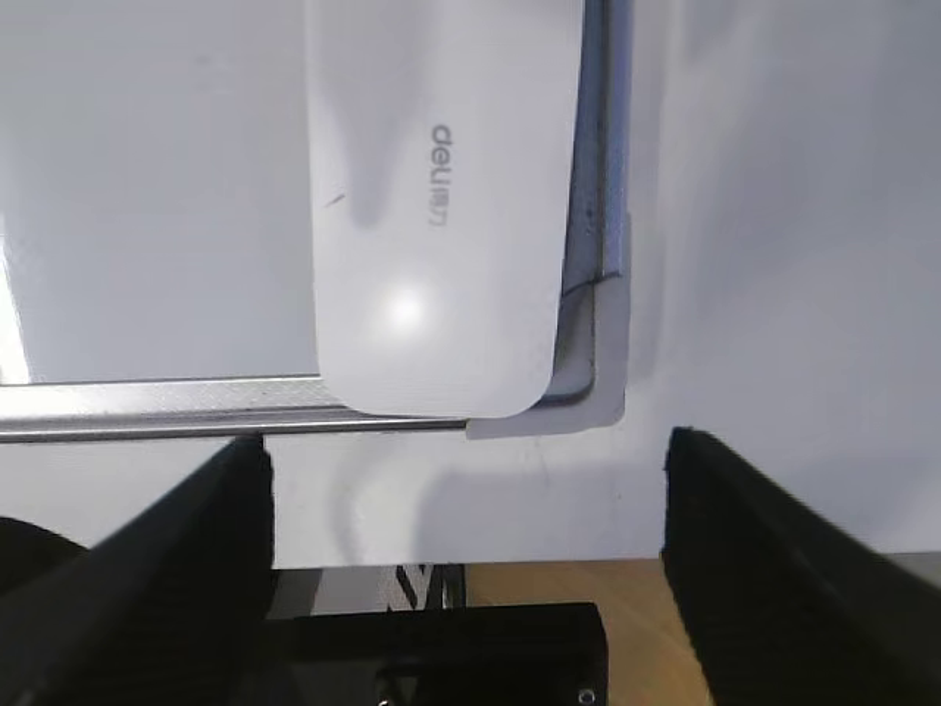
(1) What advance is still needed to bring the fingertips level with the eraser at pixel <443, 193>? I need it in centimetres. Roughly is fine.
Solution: Approx. 7 centimetres.
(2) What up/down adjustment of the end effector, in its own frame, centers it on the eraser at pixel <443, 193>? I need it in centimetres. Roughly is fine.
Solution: 3 centimetres up.
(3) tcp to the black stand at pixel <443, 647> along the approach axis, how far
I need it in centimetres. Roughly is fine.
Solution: Approx. 10 centimetres.
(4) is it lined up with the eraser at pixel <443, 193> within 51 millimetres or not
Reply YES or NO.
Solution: YES.
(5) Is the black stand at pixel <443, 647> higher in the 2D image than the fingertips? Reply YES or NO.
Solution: NO.
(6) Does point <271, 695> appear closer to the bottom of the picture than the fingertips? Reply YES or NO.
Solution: YES.
